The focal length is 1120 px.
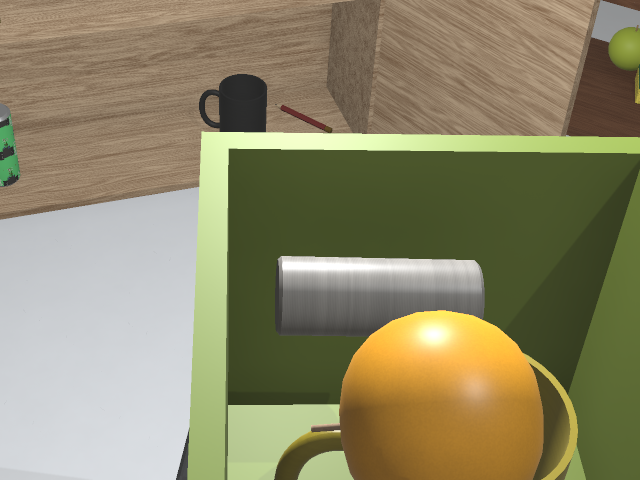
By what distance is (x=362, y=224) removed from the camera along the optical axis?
1.627ft

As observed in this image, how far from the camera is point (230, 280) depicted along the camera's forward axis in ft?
1.69

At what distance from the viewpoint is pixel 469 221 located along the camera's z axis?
1.634 ft

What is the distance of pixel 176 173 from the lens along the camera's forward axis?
6.061 feet

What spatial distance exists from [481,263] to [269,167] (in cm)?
11.4

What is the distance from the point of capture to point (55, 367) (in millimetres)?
1543

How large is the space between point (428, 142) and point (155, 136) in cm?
148.7

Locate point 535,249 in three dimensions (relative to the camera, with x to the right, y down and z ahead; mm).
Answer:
(99, 4, 512)

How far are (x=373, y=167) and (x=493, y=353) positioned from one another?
13.1 centimetres

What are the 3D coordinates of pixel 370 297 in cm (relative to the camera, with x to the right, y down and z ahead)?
(2.0, 2.3, 45.1)

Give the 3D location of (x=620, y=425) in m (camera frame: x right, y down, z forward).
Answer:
(0.136, 0.084, 0.505)

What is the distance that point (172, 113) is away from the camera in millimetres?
1969

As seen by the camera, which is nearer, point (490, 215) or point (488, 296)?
point (490, 215)

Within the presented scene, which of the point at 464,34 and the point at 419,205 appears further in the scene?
the point at 464,34

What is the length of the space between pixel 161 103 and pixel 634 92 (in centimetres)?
80.2

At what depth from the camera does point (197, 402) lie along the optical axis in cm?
36.4

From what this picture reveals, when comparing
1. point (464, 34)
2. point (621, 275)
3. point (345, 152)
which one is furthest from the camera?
point (464, 34)

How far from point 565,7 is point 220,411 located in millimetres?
1205

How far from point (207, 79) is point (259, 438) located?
146.0 centimetres

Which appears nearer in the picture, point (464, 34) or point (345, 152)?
point (345, 152)

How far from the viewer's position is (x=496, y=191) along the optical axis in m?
0.49

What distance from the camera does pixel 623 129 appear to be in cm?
162.0

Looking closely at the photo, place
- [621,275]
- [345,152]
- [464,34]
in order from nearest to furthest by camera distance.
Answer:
[345,152] → [621,275] → [464,34]
